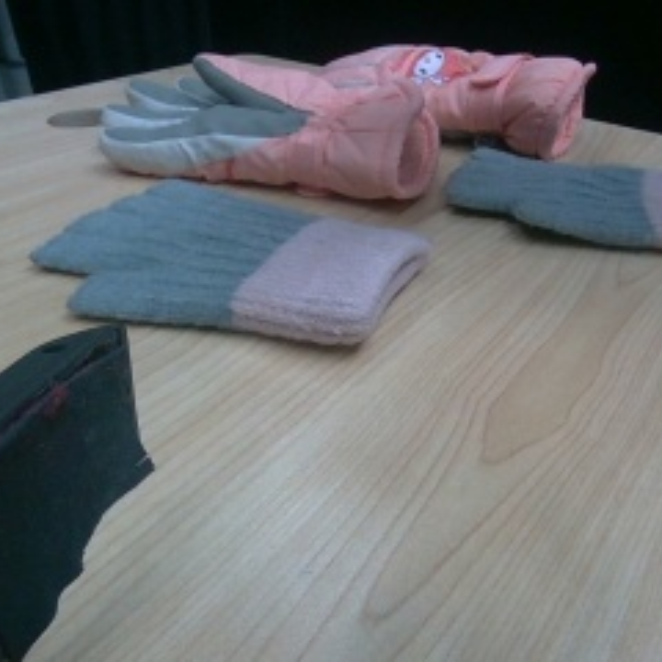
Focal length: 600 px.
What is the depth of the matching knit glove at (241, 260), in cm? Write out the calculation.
True span ≈ 15.6 cm
Edges: (53, 239), (409, 280)
Apparent span = √((409 − 53)² + (280 − 239)²) = 358 px
Distance = focal length × true span / apparent span = 600 × 15.6 / 358 = 26.1 cm
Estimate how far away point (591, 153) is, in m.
0.403
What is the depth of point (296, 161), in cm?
31.1
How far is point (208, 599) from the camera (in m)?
0.137
